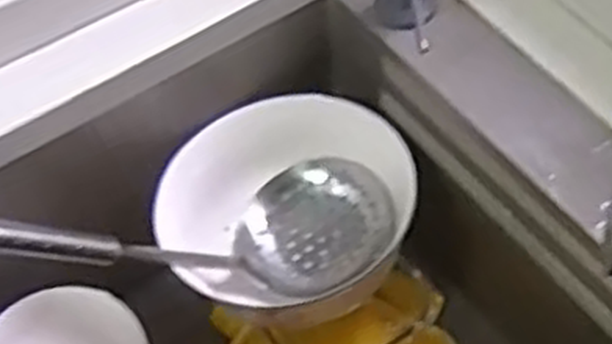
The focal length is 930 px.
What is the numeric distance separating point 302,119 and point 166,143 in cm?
10.0

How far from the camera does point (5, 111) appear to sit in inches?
24.26

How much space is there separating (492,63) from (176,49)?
217mm

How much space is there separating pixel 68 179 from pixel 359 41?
22.6 cm

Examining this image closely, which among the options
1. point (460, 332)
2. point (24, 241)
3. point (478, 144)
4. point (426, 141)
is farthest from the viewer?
point (460, 332)

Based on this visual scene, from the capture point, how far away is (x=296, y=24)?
2.168ft

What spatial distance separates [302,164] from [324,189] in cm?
2.5

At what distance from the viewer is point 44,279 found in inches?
26.72

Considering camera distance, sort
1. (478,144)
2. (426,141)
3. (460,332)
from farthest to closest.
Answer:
(460,332) > (426,141) > (478,144)

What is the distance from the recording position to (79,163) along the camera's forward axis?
0.643 m

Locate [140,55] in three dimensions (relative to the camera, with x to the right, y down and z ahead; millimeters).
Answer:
(-110, -78, 640)

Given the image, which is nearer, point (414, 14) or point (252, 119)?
point (414, 14)

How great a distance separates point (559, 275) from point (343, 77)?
225 millimetres

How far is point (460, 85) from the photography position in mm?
644

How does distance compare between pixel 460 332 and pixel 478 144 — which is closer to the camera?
pixel 478 144

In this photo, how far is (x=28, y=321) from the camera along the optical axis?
657 millimetres

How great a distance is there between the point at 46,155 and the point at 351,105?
0.700ft

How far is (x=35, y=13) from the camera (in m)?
0.635

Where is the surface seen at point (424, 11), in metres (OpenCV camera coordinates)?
(0.081, -0.110, 0.632)

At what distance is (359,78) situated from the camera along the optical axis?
70.7 cm

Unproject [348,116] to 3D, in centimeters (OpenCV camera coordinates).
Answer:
(3.2, -4.1, 69.2)

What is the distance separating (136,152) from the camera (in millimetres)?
660

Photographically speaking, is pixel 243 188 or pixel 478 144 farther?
pixel 243 188
